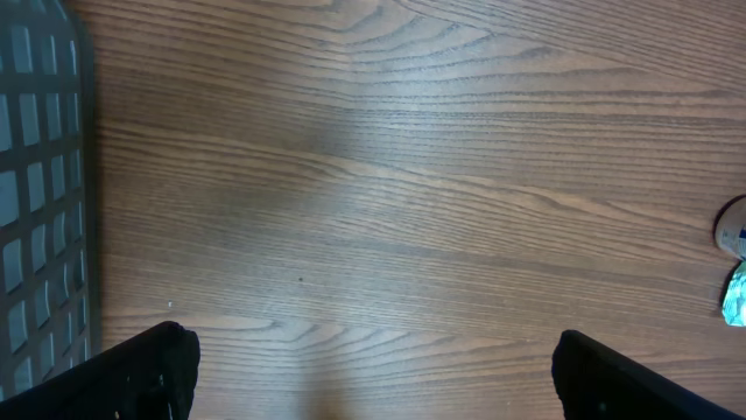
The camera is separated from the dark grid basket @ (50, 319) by 234 mm.
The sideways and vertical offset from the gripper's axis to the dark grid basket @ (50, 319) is 201 mm left and 91 mm down.
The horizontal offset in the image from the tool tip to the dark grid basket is 201 mm left.
